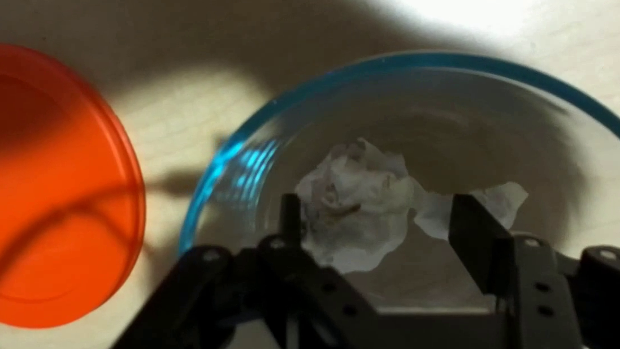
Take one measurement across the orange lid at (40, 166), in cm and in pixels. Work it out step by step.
Actual span ≈ 15.0 cm
Opposite edges: (40, 54), (40, 327)
Span in the image = 327 - 54 = 273 px
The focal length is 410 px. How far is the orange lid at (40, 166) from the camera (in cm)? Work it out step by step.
Distance = focal length · actual span / span in the image = 410 · 15.0 / 273 = 22.5 cm
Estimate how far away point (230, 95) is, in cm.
19.4
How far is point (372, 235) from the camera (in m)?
0.16
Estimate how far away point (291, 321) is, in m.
0.10
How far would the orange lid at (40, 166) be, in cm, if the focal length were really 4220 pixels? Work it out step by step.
Distance = focal length · actual span / span in the image = 4220 · 15.0 / 273 = 231.9 cm
